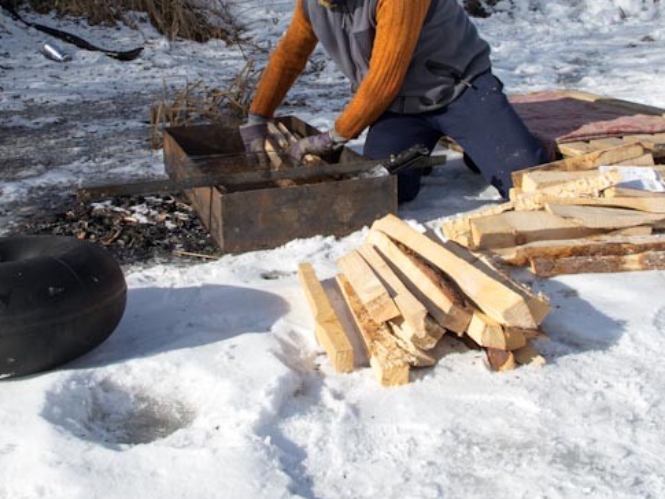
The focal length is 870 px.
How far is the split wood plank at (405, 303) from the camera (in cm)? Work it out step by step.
Edge pixels: (357, 249), (434, 346)
Physical span ≈ 36.9 cm
Span in pixels = sqrt((434 - 357)^2 + (346 - 249)^2) = 124 px
Distance from the camera = focal length * physical span / span in pixels = 870 * 36.9 / 124 = 258.9 cm
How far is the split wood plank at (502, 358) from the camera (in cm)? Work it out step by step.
Edge pixels: (486, 360), (515, 360)
Physical span ≈ 8.6 cm
Span in pixels = 515 - 486 = 29 px
Distance from the camera = focal length * physical span / span in pixels = 870 * 8.6 / 29 = 258.0 cm
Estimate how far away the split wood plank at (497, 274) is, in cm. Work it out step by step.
Edge pixels: (449, 239), (542, 321)
Physical span ≈ 39.0 cm
Span in pixels = sqrt((542 - 449)^2 + (321 - 239)^2) = 124 px
Distance from the camera = focal length * physical span / span in pixels = 870 * 39.0 / 124 = 273.6 cm
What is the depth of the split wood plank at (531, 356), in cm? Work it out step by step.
Edge pixels: (514, 358), (544, 358)
Physical span ≈ 9.2 cm
Span in pixels = 544 - 514 = 30 px
Distance from the camera = focal length * physical span / span in pixels = 870 * 9.2 / 30 = 266.8 cm
